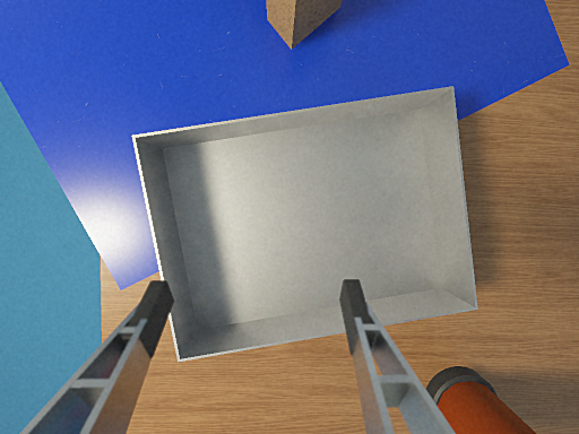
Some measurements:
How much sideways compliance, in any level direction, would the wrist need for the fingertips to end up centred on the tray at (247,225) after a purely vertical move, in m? 0.044
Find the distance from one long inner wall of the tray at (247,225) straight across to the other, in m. 0.231
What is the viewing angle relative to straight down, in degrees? 5
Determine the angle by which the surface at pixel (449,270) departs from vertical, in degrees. 0
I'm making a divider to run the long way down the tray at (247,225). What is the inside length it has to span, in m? 0.319
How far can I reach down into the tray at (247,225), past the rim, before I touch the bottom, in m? 0.064
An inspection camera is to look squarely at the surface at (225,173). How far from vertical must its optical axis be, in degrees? 0
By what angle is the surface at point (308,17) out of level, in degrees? 90
